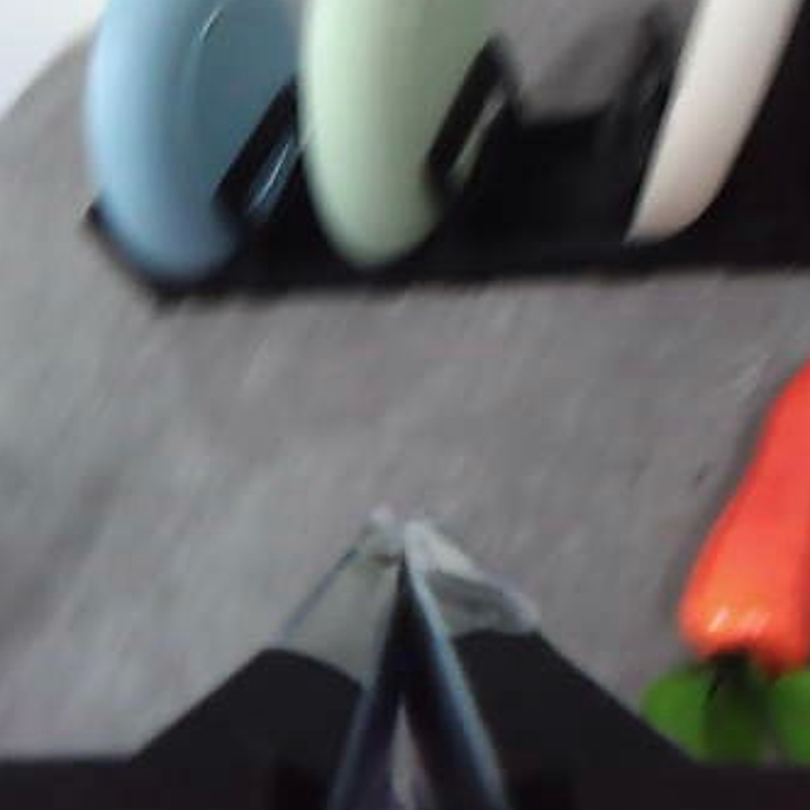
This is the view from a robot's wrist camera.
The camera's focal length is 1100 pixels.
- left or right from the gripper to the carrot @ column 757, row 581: right
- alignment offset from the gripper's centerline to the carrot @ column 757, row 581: 4.4 in right / 4.9 in down
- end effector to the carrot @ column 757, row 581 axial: 7.0 in
